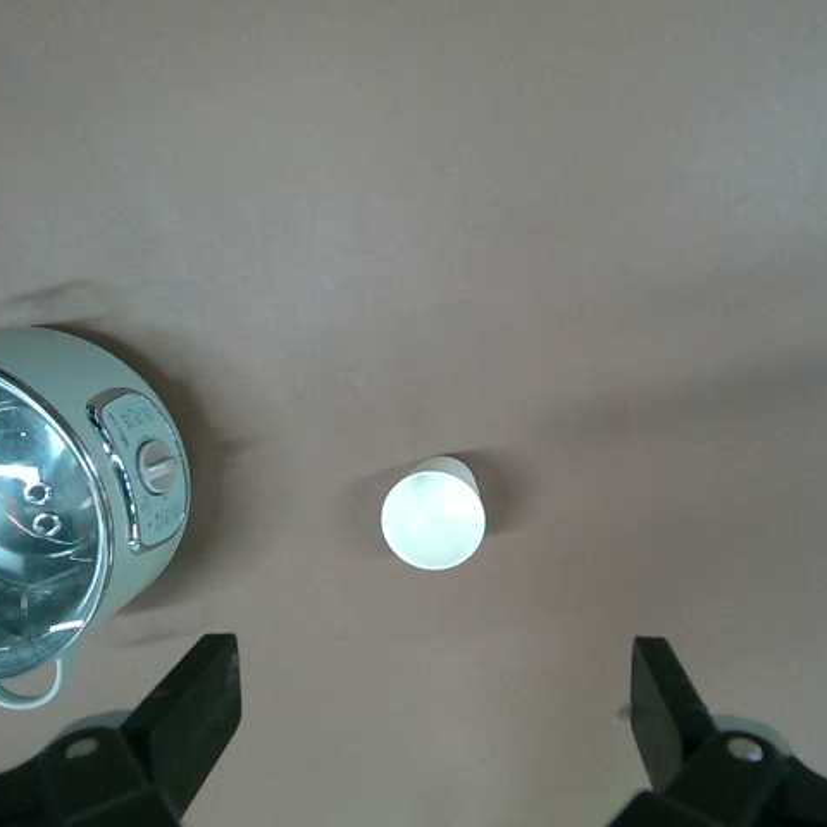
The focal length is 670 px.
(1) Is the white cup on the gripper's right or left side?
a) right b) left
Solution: b) left
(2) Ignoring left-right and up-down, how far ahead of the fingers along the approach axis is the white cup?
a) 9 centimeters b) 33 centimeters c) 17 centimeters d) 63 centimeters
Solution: b) 33 centimeters
